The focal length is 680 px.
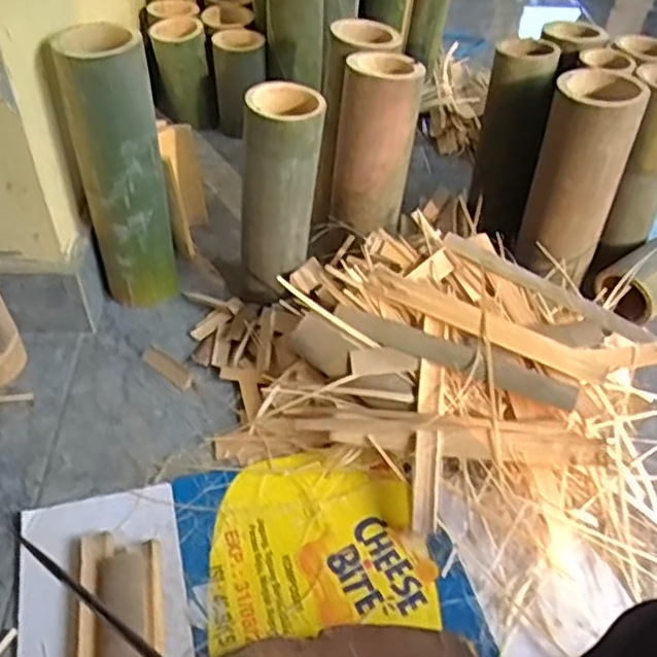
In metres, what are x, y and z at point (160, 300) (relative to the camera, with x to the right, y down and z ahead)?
(-0.223, -0.037, 0.899)

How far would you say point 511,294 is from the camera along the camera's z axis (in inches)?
31.25

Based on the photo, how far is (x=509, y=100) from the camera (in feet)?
2.917

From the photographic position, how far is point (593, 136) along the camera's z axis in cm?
77.5

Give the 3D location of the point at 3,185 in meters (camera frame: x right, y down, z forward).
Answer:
(-0.341, -0.150, 0.713)

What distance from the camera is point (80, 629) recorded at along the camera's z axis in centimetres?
58.5

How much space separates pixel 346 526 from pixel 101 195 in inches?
18.00

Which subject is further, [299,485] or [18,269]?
[18,269]

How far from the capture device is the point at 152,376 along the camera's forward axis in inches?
31.74

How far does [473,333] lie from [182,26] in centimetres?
74.9

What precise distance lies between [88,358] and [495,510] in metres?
0.500

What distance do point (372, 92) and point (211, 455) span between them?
0.439 meters

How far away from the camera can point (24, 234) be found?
0.757 meters

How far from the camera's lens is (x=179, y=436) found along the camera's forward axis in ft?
2.449

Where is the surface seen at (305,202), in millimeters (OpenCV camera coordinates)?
(-27, -145, 782)

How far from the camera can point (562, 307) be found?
79.4 centimetres

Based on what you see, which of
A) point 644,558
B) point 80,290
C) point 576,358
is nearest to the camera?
point 644,558

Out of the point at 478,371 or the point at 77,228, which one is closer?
the point at 478,371

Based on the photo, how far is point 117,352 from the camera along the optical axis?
2.731ft

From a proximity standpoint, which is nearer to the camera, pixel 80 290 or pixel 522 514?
pixel 522 514

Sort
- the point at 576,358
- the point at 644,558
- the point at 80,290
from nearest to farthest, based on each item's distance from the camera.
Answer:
1. the point at 644,558
2. the point at 576,358
3. the point at 80,290

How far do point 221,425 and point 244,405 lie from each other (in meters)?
0.036

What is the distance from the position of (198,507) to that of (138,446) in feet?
0.346
